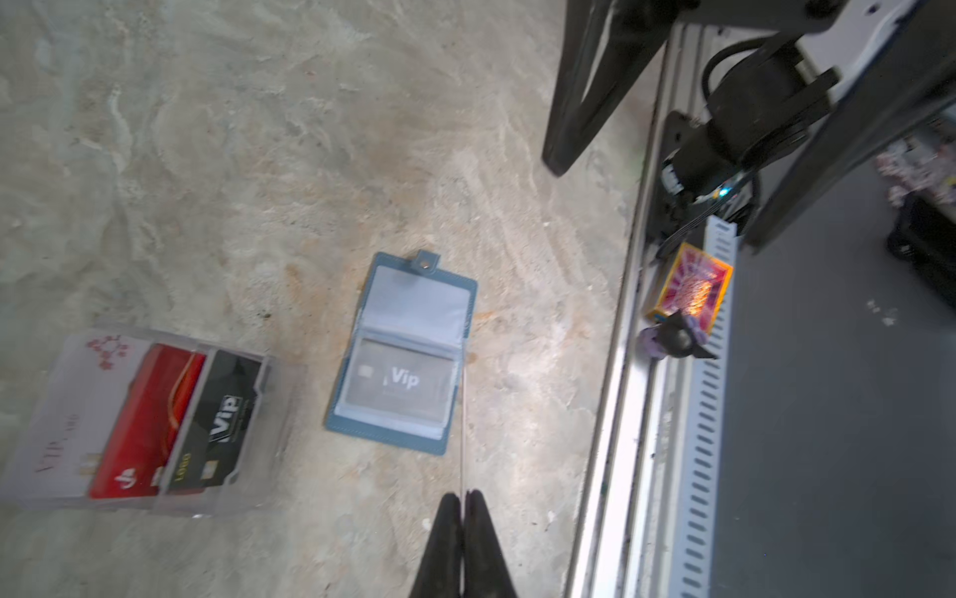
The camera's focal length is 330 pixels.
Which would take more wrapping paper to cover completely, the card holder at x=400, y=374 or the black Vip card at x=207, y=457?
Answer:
the card holder
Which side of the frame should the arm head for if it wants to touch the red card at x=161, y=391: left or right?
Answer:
left
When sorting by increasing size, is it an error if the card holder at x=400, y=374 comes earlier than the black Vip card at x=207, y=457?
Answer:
yes
